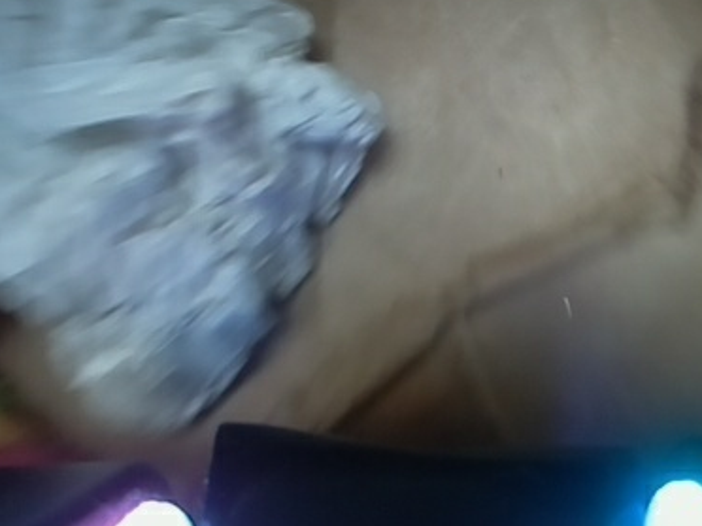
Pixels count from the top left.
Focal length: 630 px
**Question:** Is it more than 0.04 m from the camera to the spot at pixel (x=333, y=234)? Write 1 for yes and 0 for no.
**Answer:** 1

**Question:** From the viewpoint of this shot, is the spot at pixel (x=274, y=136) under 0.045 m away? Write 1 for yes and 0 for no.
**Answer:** 0

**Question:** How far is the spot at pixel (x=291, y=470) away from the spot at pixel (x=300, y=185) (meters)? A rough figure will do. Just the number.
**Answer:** 0.04

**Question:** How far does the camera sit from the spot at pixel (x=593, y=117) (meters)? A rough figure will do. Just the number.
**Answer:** 0.08

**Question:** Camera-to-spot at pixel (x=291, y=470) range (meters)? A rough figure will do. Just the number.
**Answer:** 0.09

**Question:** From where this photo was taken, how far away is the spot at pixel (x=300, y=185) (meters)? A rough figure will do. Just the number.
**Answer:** 0.08

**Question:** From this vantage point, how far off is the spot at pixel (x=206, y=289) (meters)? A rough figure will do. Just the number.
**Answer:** 0.07

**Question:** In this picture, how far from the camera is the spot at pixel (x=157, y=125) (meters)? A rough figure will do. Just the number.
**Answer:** 0.06

